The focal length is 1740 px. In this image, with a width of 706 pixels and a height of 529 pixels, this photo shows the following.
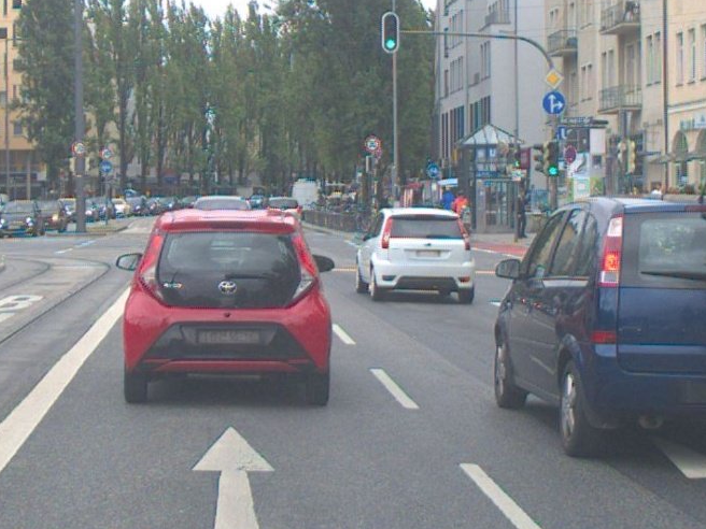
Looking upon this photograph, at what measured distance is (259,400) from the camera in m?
13.6

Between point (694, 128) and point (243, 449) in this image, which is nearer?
point (243, 449)

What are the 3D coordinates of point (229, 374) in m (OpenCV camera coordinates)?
(-0.90, 0.77, 12.66)

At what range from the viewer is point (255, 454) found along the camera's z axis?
10.8 meters

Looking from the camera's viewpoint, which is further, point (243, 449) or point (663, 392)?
point (243, 449)

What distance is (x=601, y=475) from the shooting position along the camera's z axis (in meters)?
10.3

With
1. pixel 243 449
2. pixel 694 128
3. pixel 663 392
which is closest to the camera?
pixel 663 392

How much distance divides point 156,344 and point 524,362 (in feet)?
8.98

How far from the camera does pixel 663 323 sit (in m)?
10.3

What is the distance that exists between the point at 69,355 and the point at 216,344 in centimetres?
483

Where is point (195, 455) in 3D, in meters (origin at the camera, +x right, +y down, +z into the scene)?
(-0.97, 1.11, 10.66)

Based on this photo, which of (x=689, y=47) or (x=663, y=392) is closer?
(x=663, y=392)

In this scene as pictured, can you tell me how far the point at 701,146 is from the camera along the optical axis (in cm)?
7548

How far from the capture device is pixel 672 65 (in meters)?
79.2

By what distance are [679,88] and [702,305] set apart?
227 feet

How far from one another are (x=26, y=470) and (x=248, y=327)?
3154 mm

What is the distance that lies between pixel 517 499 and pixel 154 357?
4.08 m

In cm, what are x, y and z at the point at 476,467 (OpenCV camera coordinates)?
(73, 115, 1045)

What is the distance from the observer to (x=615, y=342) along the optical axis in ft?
32.8

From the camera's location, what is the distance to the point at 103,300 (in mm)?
26804

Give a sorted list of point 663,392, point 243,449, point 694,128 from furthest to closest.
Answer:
point 694,128 > point 243,449 > point 663,392

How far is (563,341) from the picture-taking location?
34.7 feet

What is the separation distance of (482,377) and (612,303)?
560 cm
